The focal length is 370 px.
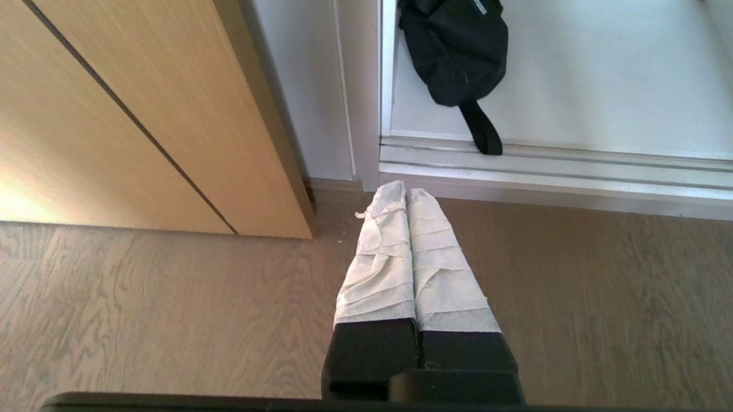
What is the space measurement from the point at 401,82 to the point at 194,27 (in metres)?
0.60

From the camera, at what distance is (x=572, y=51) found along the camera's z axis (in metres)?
0.87

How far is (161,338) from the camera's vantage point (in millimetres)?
687

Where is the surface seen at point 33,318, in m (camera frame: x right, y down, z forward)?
(-0.641, 0.201, 0.706)

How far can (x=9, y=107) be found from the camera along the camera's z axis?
0.42 metres

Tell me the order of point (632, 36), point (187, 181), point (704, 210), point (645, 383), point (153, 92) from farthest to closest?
point (632, 36) > point (704, 210) > point (645, 383) > point (187, 181) > point (153, 92)

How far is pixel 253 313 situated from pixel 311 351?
5.25 inches

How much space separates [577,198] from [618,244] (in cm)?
12.3

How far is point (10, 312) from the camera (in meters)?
0.71

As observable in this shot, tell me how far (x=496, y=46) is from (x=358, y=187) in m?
0.38

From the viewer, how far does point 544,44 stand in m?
0.88

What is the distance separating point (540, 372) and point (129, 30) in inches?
29.65

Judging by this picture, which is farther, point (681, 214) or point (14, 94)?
point (681, 214)

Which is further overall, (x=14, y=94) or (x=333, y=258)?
(x=333, y=258)

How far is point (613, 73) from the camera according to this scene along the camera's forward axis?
2.760ft

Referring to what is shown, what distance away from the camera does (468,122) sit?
0.79 meters

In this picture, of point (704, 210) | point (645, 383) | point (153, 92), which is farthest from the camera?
point (704, 210)

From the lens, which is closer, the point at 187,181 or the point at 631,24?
the point at 187,181

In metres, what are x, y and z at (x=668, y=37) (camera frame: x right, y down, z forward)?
(0.725, -0.426, 0.884)

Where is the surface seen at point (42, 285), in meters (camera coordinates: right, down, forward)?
(-0.647, 0.143, 0.731)

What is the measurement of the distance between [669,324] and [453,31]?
66.6 cm

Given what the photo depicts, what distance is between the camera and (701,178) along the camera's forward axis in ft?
2.39

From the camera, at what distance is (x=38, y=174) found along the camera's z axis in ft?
1.86
